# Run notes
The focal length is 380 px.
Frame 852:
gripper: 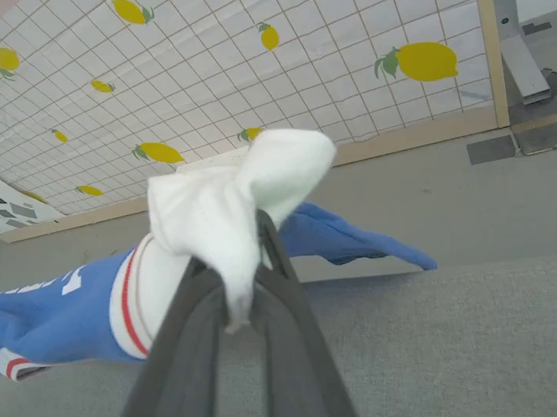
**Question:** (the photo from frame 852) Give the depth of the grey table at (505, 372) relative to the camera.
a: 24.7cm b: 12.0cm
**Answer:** a

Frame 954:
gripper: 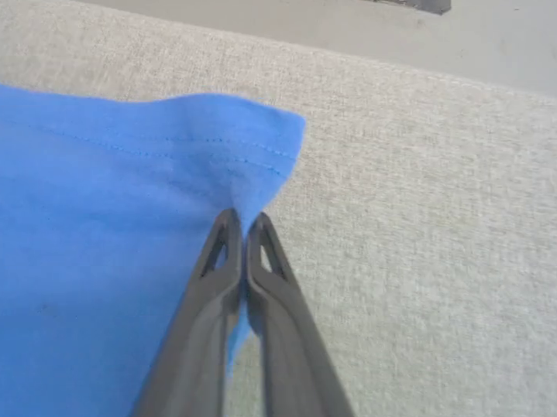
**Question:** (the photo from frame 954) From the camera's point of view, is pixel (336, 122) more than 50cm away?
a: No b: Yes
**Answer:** a

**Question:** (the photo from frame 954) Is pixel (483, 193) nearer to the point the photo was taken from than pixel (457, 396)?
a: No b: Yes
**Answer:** a

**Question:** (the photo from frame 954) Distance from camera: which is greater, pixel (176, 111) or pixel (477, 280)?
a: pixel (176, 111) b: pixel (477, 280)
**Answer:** b

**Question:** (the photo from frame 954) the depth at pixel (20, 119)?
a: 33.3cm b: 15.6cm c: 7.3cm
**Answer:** b

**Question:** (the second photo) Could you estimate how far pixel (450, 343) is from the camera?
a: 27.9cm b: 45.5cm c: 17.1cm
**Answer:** c

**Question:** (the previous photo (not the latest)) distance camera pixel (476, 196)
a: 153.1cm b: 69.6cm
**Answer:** b

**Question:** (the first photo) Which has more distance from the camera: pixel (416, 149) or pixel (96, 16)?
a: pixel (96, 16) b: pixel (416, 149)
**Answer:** b

